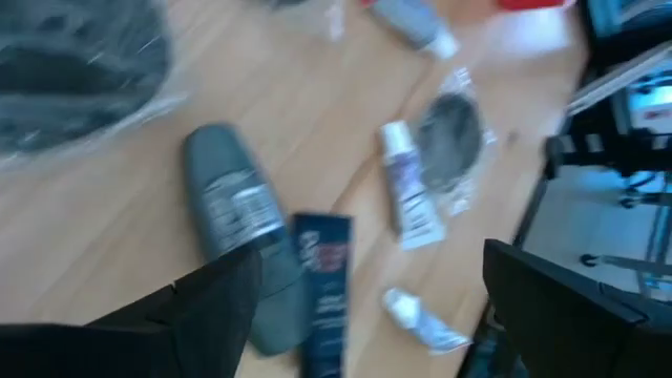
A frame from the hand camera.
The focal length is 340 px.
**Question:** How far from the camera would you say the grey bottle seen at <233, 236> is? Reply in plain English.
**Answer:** The distance from the camera to the grey bottle seen at <233, 236> comes out to 0.154 m.

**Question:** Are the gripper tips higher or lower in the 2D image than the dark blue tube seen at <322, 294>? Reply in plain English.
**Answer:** The gripper tips are higher in the 2D image.

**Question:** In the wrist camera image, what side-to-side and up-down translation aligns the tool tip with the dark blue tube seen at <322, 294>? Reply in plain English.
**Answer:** The in-plane displacement between the gripper axis and the dark blue tube seen at <322, 294> amounts to 0.020 m to the left and 0.072 m down.

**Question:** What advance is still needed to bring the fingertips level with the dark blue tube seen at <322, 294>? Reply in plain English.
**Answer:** Measured along the approach axis, the fingertips are short of the dark blue tube seen at <322, 294> by 0.075 m.

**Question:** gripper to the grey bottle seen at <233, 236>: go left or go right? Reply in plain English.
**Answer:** Relative to the end effector, the grey bottle seen at <233, 236> falls on the left.

